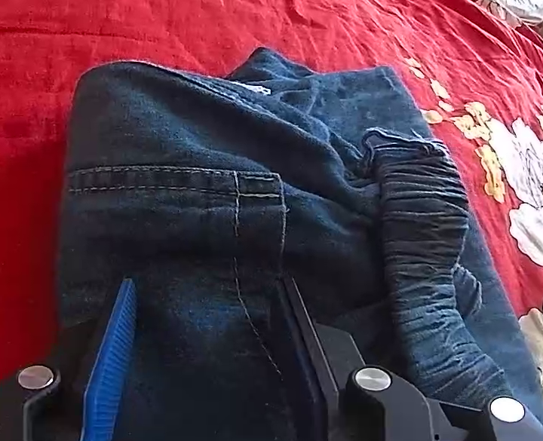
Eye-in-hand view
[request] How far does the surface at (x=516, y=329) lie from the point of view of this shot? Answer in cm. Digits only.
[reply] 20.5
[request] Say how much deeper the surface at (x=493, y=18) sits than the surface at (x=141, y=332). Answer in cm. Digits only.
[reply] 37.4
[request] Find the ribbed elastic waistband. Give the pixel, then the depth in cm. Write "skip" for anything that's not in the picture.
[reply] (x=427, y=223), 14.3 cm
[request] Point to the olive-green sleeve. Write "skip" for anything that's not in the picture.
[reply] skip
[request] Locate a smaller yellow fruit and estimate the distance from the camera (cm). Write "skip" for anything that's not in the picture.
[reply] skip
